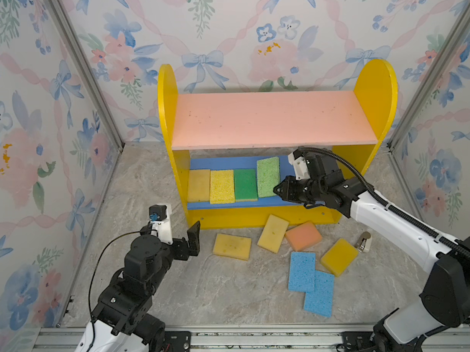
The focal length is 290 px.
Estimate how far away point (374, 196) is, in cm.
56.3
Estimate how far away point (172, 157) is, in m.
0.685
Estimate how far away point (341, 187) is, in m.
0.610
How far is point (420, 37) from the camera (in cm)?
91.6
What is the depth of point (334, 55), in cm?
97.1
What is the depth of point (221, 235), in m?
0.953
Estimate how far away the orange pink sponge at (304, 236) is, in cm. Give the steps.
Opposite edges: (291, 242), (317, 229)
Actual size ≈ 9.8 cm
Size in the image = √((317 − 291)² + (242 − 229)²) = 29 px
Depth = focal length × actual size ÷ size in the image = 290 × 9.8 ÷ 29 = 98.0 cm
